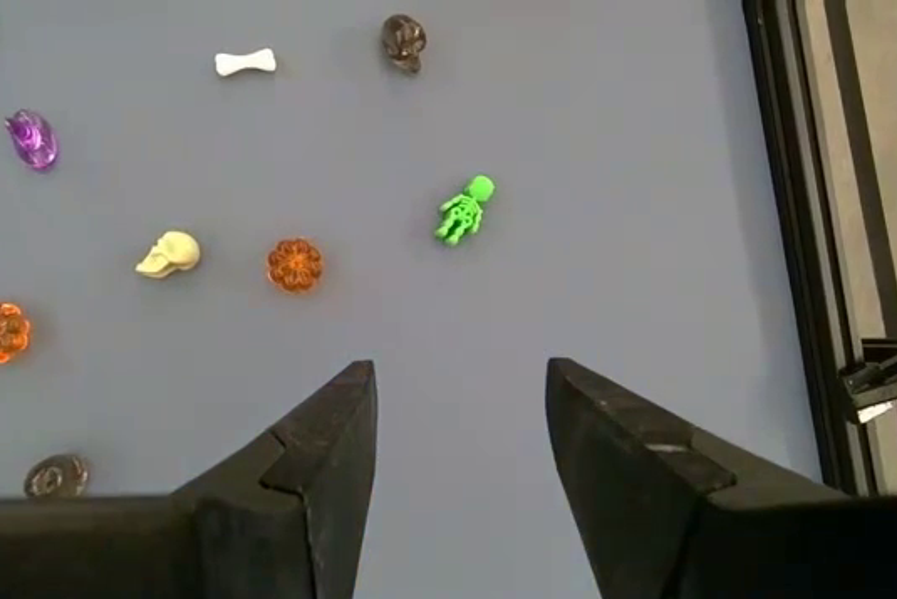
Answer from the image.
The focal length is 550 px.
Prompt: To pass between the green skeleton and the ribbed orange pumpkin without going around either, which side of the ribbed orange pumpkin should the fingers skim past, left or right?
(A) right
(B) left
Response: A

Prompt: In a horizontally flipped copy of this photo, is the green skeleton to the left or right of the ribbed orange pumpkin?
(A) right
(B) left
Response: B

